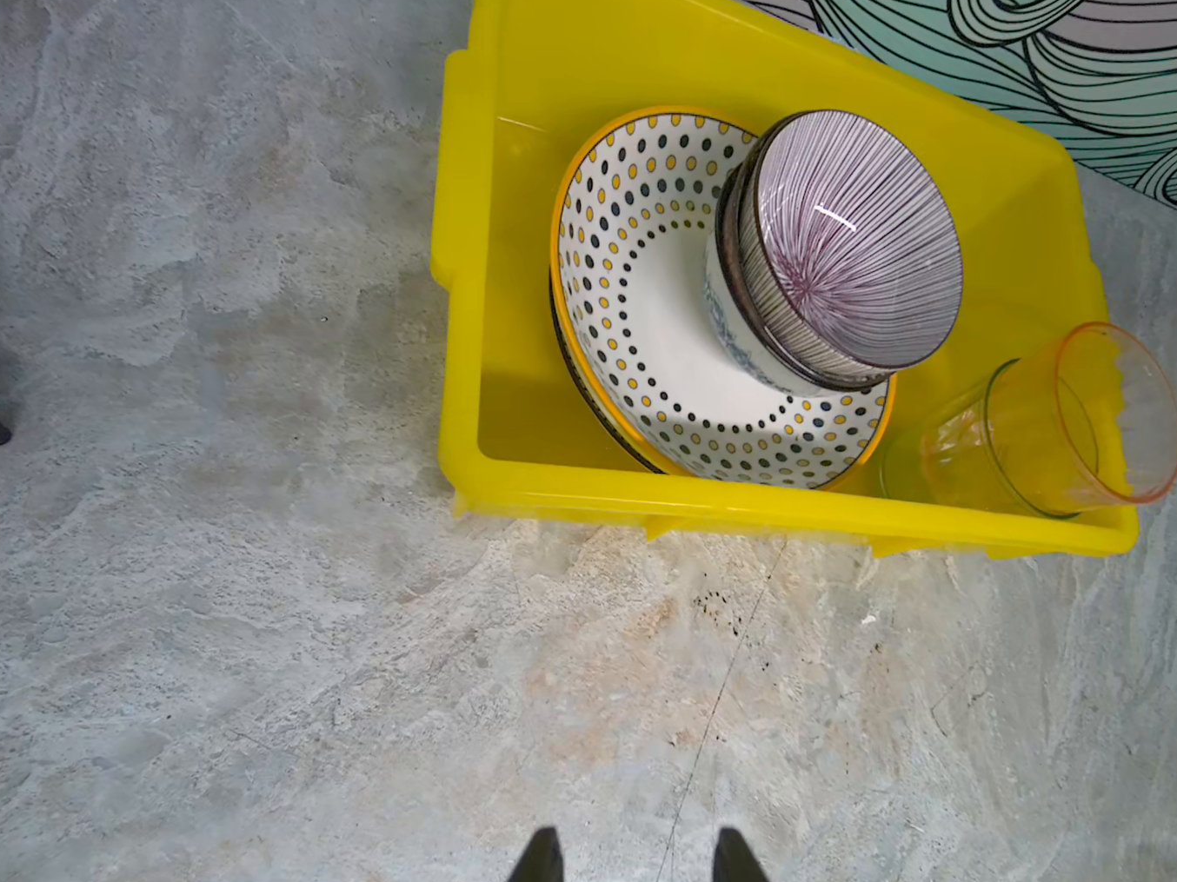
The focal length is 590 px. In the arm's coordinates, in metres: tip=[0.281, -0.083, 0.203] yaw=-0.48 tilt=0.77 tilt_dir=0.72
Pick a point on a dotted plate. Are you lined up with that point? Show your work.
Dotted plate: at (690, 413)
Spot straight below the gripper: (489, 738)
Gap right in the image: about 0.091 m
Gap up in the image: about 0.149 m
Image right, in the arm's axes = (cos(yaw), sin(yaw)) = (cos(-0.48), sin(-0.48)) = (0.887, -0.462)
Image up, in the arm's axes = (-sin(yaw), cos(yaw)) = (0.462, 0.887)
Move = gap right * image right + gap up * image up = 0.091 * (0.887, -0.462) + 0.149 * (0.462, 0.887) = (0.150, 0.090) m
New position = tip + move = (0.281, -0.083) + (0.150, 0.090) = (0.431, 0.007) m
Distance to move = sqrt(0.150^2 + 0.090^2) = 0.175 m
Lined up (within 0.02 m)? 0.175 >= 0.02, so no
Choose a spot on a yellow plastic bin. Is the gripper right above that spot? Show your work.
Yellow plastic bin: at (581, 51)
Spot straight below the gripper: (489, 738)
Gap right in the image: about 0.023 m
Gap up in the image: about 0.314 m
Image right, in the arm's axes = (cos(yaw), sin(yaw)) = (cos(-0.48), sin(-0.48)) = (0.887, -0.462)
Image up, in the arm's axes = (-sin(yaw), cos(yaw)) = (0.462, 0.887)
Move = gap right * image right + gap up * image up = 0.023 * (0.887, -0.462) + 0.314 * (0.462, 0.887) = (0.165, 0.268) m
New position = tip + move = (0.281, -0.083) + (0.165, 0.268) = (0.446, 0.185) m
Distance to move = sqrt(0.165^2 + 0.268^2) = 0.315 m
Lined up (within 0.02 m)? 0.315 >= 0.02, so no
